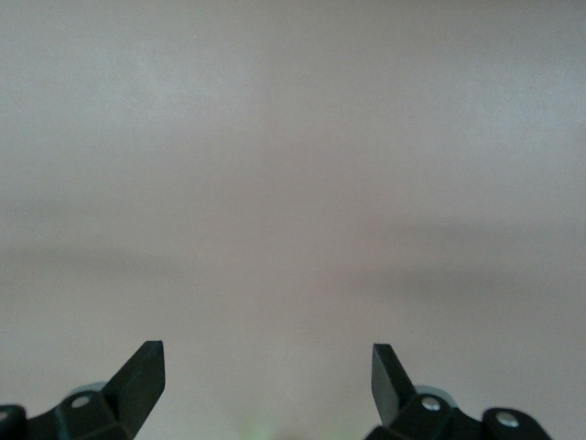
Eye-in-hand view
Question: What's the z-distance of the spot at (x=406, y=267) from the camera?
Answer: Approx. 0.584 m

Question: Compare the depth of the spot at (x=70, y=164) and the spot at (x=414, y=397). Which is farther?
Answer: The spot at (x=70, y=164)

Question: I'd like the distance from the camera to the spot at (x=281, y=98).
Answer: Approx. 0.529 m

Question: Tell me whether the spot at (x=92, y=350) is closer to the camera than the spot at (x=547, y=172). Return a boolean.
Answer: False

